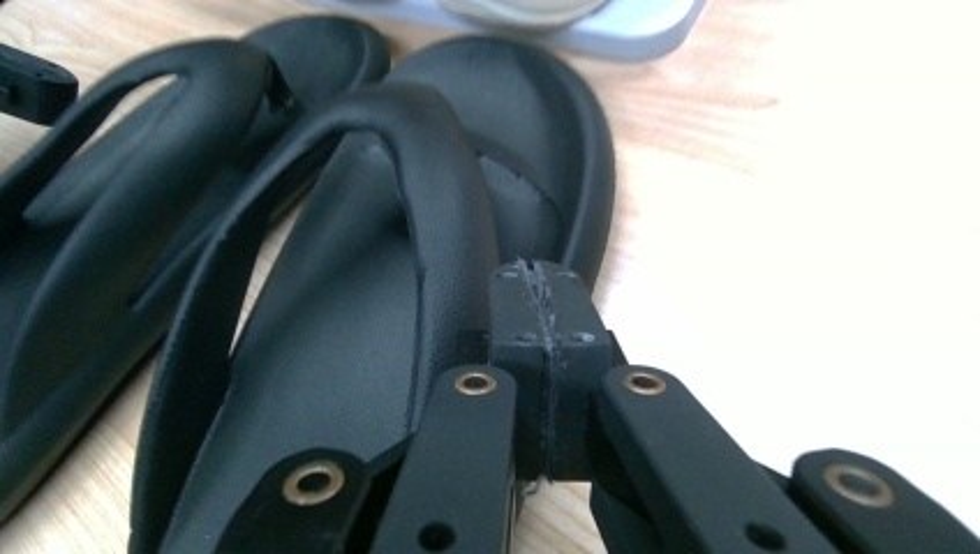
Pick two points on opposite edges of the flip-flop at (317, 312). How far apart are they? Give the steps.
Actual size ~ 20.1 cm
Endpoints: (136, 465), (586, 89)
Apparent size = sqrt((586 - 136)**2 + (465 - 89)**2) = 586 px
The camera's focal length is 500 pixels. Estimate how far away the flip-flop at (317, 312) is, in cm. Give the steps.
Distance from the camera = focal length * actual size / apparent size = 500 * 20.1 / 586 = 17.2 cm
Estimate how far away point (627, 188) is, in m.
0.18
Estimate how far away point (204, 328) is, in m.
0.17
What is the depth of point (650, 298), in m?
0.16
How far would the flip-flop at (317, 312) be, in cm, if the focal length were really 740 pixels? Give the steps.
Distance from the camera = focal length * actual size / apparent size = 740 * 20.1 / 586 = 25.4 cm
